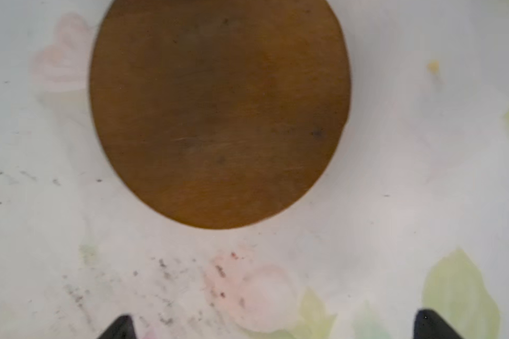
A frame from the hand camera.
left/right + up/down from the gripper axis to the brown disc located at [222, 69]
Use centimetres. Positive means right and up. -2.0, 4.1
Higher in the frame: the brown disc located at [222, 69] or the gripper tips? the brown disc located at [222, 69]
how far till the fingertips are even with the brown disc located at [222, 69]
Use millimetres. 79
